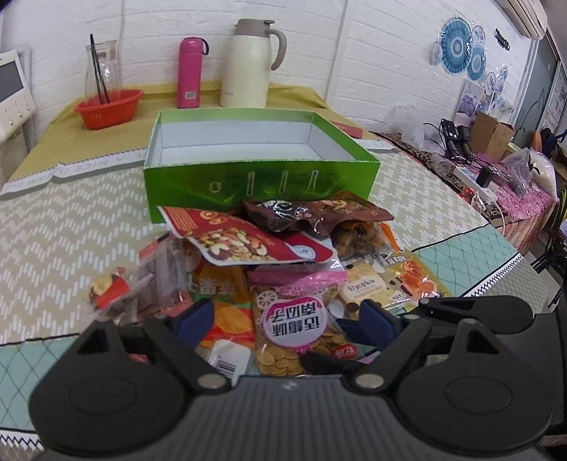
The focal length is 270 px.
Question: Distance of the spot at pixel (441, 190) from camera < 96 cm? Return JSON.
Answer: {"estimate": true}

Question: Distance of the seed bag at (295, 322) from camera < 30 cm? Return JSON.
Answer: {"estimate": true}

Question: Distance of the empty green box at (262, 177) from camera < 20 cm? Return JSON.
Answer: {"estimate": false}

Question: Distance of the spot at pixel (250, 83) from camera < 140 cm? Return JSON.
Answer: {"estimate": true}

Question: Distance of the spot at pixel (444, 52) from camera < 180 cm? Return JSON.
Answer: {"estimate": true}

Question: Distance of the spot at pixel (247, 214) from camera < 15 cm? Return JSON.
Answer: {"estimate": false}

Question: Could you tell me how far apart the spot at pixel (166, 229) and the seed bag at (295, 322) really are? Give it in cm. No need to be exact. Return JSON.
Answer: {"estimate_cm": 18}

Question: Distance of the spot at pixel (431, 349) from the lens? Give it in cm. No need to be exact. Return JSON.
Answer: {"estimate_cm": 8}

